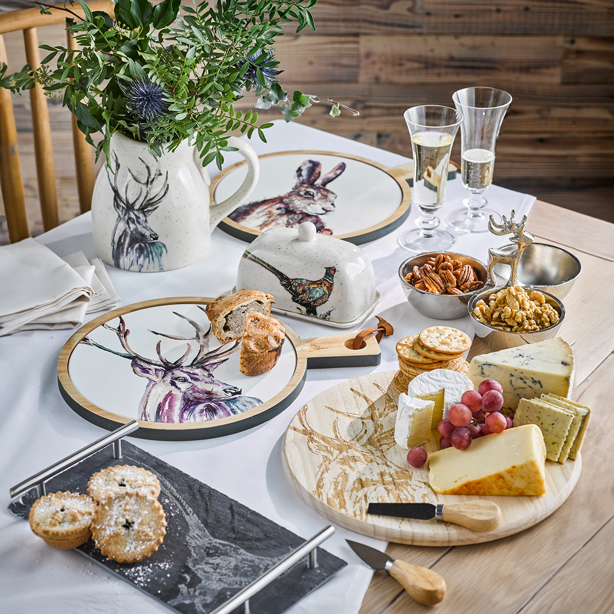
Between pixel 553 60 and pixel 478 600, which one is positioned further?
pixel 553 60

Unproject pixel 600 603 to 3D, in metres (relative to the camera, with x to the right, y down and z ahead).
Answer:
(0.33, 0.33, 0.78)

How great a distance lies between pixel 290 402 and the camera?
1068 millimetres

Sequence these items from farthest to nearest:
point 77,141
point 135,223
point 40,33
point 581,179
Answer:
point 581,179 > point 40,33 > point 77,141 > point 135,223

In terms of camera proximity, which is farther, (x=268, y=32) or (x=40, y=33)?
(x=40, y=33)

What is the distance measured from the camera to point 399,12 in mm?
3148

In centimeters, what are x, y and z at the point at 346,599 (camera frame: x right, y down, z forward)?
(4, 33, 77)

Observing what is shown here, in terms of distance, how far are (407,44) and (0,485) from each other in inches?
113

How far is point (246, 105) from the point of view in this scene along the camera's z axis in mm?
3461

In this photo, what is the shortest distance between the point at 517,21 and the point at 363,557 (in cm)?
299

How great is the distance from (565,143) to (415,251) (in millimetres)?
2362

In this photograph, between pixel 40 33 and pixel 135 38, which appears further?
pixel 40 33

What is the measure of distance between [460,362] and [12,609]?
69cm

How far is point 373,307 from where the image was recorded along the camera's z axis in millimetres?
1281

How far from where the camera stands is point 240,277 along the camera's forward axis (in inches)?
50.2

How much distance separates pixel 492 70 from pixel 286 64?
975mm

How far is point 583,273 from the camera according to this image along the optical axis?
1.42 m

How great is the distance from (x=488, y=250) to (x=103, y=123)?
0.79 m

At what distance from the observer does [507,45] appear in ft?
10.6

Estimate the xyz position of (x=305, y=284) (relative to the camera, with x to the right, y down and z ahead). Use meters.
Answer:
(0.00, -0.04, 1.22)

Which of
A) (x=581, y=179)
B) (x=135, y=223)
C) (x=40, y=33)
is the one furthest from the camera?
(x=581, y=179)

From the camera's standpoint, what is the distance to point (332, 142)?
1.95m

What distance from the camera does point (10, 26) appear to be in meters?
1.59
